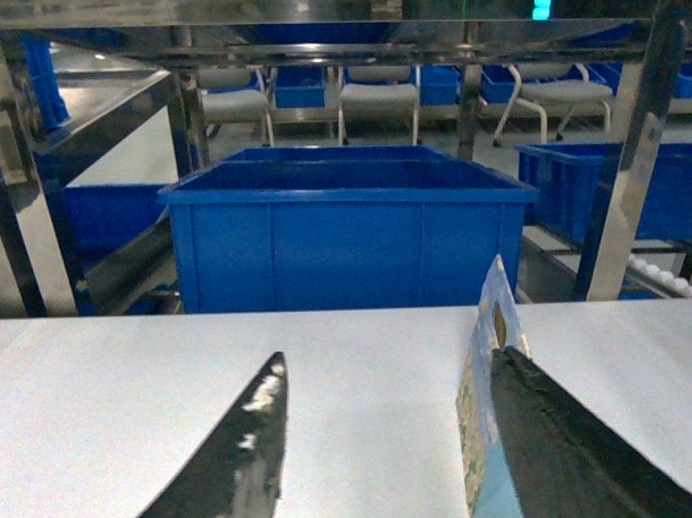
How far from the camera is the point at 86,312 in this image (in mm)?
656

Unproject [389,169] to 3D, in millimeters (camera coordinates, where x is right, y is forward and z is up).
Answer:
(80, 987, 166)

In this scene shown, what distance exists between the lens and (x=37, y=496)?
0.408 meters

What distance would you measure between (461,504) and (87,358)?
1.294ft

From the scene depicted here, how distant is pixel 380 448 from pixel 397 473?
1.14 inches

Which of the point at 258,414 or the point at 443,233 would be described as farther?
the point at 443,233

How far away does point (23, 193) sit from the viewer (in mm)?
568

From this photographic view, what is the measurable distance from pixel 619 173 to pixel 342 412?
0.383m

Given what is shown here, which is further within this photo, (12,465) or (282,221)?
(282,221)

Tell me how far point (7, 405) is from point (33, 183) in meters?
0.229

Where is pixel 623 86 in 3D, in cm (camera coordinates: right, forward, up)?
(29.2, 55.5, 18.2)

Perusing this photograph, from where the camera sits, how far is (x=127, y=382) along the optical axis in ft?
1.716

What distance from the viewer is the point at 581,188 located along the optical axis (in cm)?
103.9

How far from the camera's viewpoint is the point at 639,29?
0.513m

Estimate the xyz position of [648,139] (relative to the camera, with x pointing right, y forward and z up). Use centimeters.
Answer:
(31.1, 54.4, 12.3)

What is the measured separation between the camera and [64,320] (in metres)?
0.610

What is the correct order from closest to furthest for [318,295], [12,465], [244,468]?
[244,468]
[12,465]
[318,295]

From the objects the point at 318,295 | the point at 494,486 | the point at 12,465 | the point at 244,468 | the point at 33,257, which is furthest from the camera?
the point at 318,295

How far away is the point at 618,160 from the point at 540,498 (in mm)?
560

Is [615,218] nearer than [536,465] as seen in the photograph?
No

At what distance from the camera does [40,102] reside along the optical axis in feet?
2.588

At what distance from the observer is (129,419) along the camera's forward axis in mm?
481

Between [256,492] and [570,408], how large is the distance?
0.048 metres
